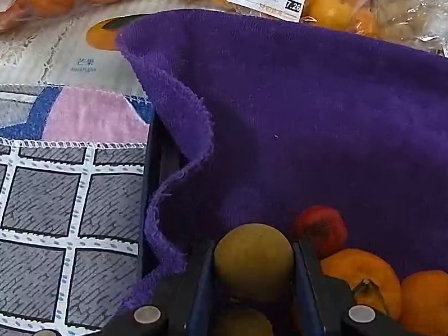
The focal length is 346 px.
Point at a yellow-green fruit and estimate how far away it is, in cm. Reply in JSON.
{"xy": [254, 262], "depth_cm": 10.5}
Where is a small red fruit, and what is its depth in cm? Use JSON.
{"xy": [321, 228], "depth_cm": 13.8}
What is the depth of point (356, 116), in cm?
20.4
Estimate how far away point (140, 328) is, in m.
0.07
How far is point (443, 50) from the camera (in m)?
0.23
